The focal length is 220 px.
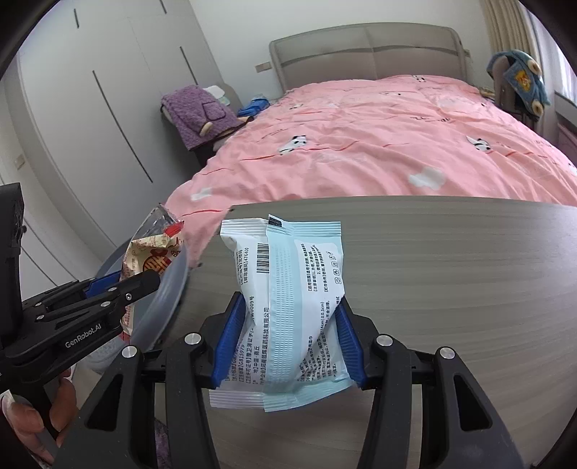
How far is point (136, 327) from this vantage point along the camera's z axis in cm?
18.1

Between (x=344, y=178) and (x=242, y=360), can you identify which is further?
(x=344, y=178)

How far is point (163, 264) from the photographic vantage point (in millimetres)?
168

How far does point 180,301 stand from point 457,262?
30.2 centimetres

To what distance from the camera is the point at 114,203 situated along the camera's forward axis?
1.004 m

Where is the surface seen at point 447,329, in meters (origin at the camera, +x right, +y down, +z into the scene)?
(0.125, 0.069, 0.131)

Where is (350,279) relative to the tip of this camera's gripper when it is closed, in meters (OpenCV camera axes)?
(0.054, -0.003, 0.064)

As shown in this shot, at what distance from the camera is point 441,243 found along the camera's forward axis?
7.23 inches

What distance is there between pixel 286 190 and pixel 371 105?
26.61 inches

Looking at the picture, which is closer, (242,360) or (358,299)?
(242,360)

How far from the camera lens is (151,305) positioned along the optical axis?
19.8 cm

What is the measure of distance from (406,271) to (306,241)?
113mm

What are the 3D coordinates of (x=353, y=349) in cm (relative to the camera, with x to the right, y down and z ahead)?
(2.5, 4.1, 7.4)

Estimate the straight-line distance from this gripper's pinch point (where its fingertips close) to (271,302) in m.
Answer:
0.033

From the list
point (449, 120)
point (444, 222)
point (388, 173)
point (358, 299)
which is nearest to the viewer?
point (358, 299)

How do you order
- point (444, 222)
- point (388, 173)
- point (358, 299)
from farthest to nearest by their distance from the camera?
point (388, 173)
point (444, 222)
point (358, 299)

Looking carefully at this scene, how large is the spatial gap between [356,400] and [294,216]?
0.708 ft

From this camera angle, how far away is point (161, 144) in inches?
51.62

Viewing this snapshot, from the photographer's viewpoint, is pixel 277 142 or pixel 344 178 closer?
pixel 344 178

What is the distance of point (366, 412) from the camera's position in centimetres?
11.3

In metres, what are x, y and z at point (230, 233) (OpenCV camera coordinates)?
(-0.034, -0.005, 0.126)

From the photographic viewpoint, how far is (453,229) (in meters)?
0.189

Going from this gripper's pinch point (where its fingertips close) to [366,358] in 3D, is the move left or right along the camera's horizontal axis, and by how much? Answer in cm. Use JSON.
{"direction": "right", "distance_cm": 2.6}

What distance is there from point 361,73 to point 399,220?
2025 millimetres

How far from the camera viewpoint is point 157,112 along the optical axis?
1226 millimetres

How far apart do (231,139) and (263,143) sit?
302 mm

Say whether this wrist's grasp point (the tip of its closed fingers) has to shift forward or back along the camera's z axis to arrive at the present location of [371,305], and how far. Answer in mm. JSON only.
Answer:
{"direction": "forward", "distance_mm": 40}
